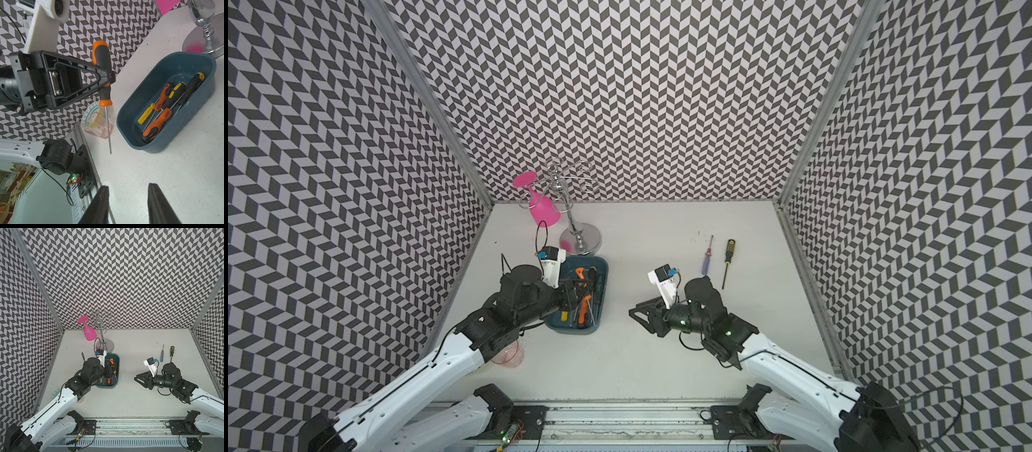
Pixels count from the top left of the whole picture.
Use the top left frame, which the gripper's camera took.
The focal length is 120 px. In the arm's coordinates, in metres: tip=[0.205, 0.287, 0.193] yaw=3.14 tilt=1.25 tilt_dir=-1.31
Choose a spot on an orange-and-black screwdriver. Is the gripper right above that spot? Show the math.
Orange-and-black screwdriver: pixel (102, 63)
Where the gripper would land: (192, 212)
Gap right in the picture: about -0.007 m
Gap up in the picture: about 0.128 m
Picture right, in the arm's axes = (cos(yaw), sin(yaw)) = (cos(3.14), sin(3.14)) = (-1.000, 0.002)
Picture up, in the arm's axes = (-sin(yaw), cos(yaw)) = (-0.002, -1.000)
Move = gap right * picture right + gap up * picture up = -0.007 * (-1.000, 0.002) + 0.128 * (-0.002, -1.000) = (0.007, -0.128) m
New position = tip + move = (0.205, 0.287) + (0.007, -0.128) = (0.212, 0.159) m
Distance to move = sqrt(0.007^2 + (-0.128)^2) = 0.128 m
Lined up (within 0.02 m)? 0.128 >= 0.02, so no
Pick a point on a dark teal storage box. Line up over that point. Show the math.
Dark teal storage box: pixel (155, 149)
Where the gripper would land: (192, 212)
Gap right in the picture: about -0.031 m
Gap up in the picture: about 0.102 m
Picture right, in the arm's axes = (cos(yaw), sin(yaw)) = (cos(3.14), sin(3.14)) = (-1.000, 0.002)
Picture up, in the arm's axes = (-sin(yaw), cos(yaw)) = (-0.002, -1.000)
Move = gap right * picture right + gap up * picture up = -0.031 * (-1.000, 0.002) + 0.102 * (-0.002, -1.000) = (0.031, -0.102) m
New position = tip + move = (0.205, 0.287) + (0.031, -0.102) = (0.236, 0.185) m
Distance to move = sqrt(0.031^2 + (-0.102)^2) = 0.107 m
Lined up already (within 0.02 m)? 0.107 >= 0.02, so no
